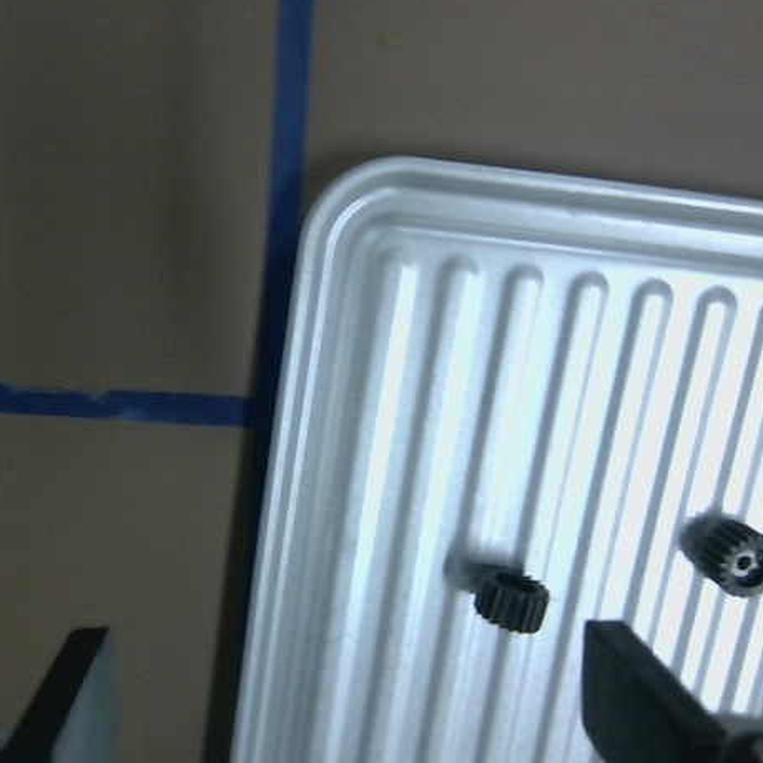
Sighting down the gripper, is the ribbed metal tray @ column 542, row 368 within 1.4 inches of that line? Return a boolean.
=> false
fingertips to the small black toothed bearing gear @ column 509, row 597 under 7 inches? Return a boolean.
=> true
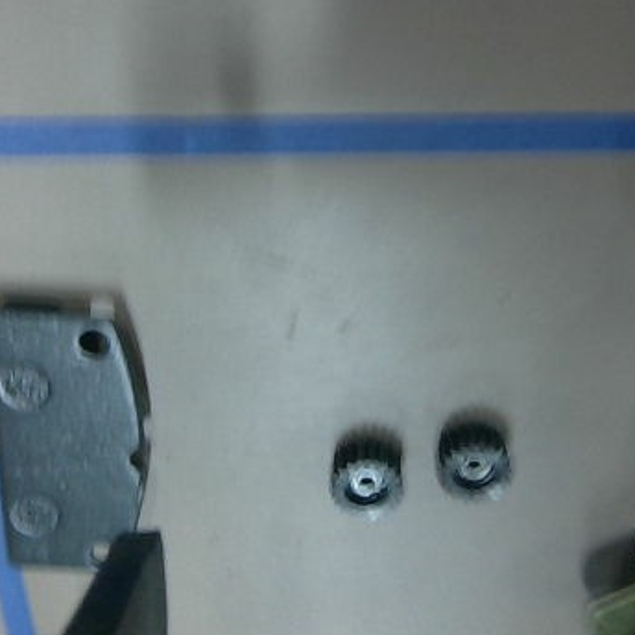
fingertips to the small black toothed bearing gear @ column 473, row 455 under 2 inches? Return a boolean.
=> false
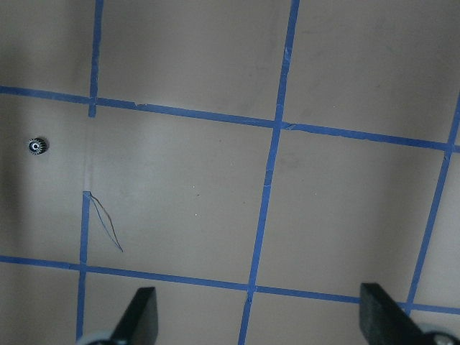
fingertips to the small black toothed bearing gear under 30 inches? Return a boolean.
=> true
